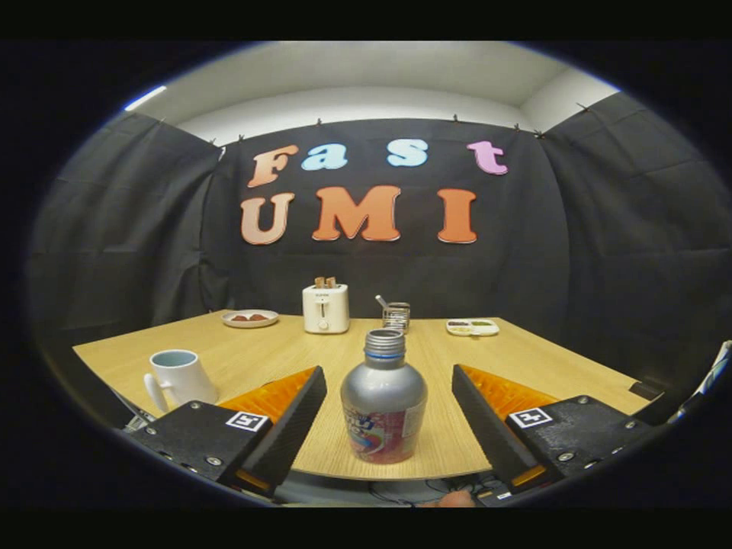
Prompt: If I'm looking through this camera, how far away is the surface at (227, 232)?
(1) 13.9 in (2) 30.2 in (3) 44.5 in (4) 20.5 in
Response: 3

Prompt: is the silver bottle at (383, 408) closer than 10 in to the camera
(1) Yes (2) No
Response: 1

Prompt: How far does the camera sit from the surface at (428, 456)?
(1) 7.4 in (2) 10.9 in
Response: 1

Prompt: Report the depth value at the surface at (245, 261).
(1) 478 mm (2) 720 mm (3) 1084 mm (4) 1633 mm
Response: 3

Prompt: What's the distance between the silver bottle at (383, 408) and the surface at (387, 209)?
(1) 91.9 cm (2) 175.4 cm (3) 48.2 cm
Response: 1

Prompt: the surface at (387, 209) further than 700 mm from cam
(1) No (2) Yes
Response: 2

